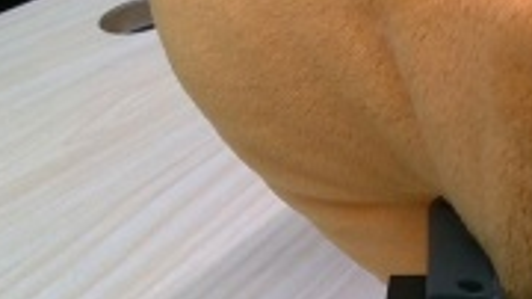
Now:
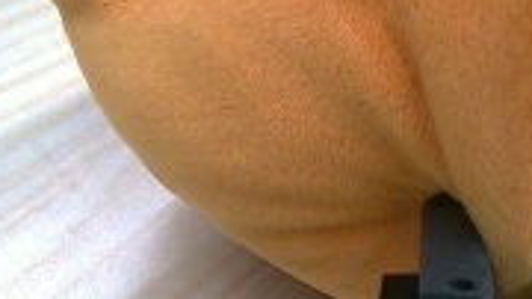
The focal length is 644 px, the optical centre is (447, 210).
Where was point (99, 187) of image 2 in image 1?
out of view
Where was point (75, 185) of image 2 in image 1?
out of view
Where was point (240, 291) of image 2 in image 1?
out of view
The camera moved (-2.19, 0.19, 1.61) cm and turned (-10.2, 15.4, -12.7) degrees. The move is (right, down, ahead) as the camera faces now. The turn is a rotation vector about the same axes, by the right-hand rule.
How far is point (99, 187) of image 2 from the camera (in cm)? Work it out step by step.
In image 1: out of view, so can't triangulate
Estimated depth ~ 15.8 cm
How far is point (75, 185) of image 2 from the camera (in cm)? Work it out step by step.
In image 1: out of view, so can't triangulate
Estimated depth ~ 15.6 cm
